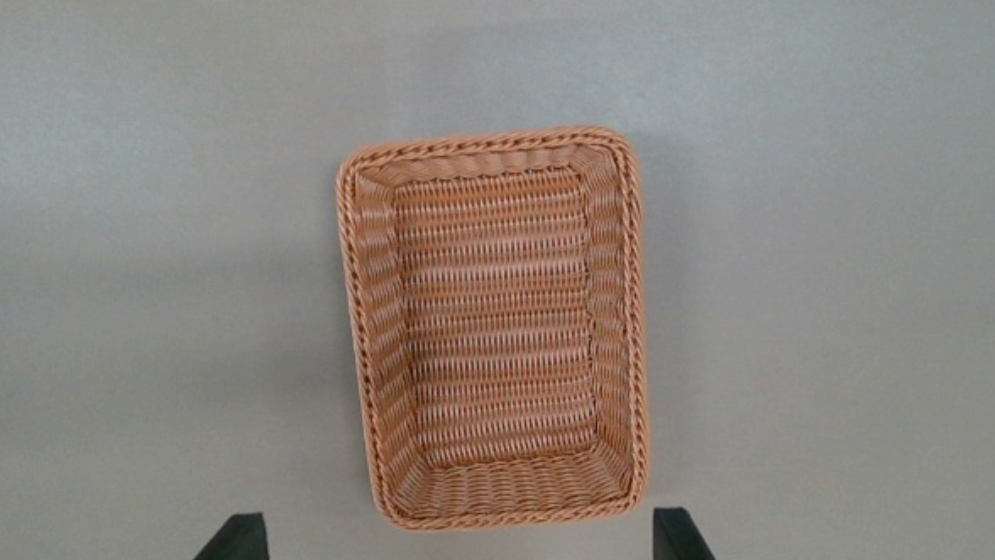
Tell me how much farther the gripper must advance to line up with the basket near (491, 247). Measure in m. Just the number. 0.441
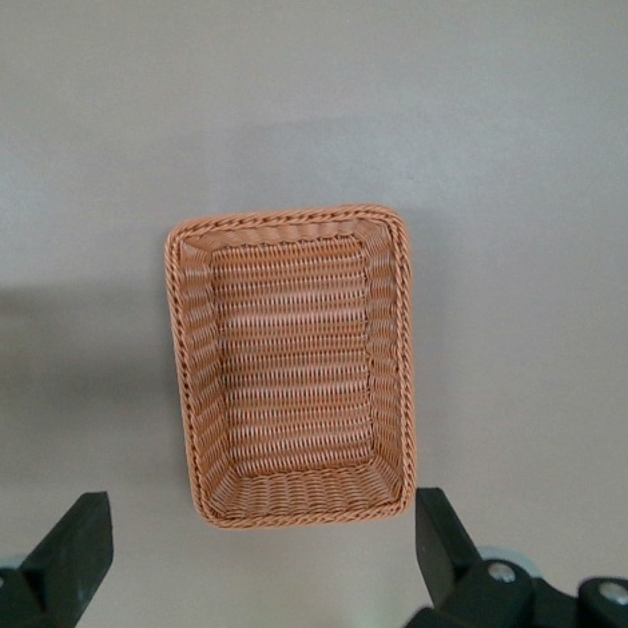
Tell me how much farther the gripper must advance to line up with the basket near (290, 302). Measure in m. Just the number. 0.427
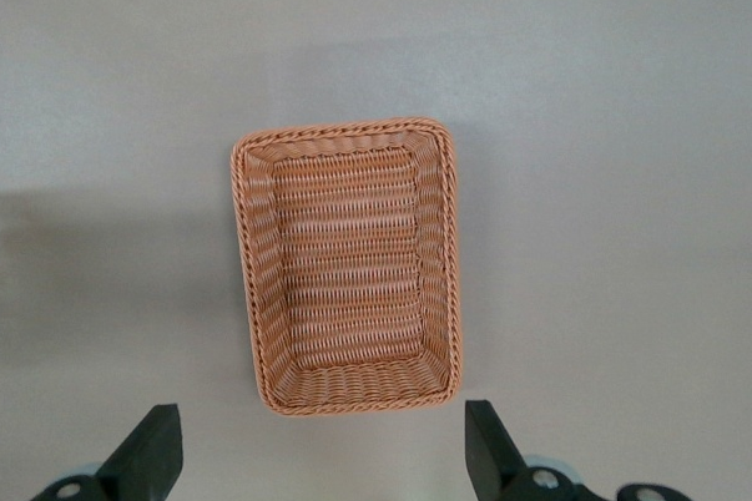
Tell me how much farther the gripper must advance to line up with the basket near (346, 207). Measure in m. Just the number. 0.437
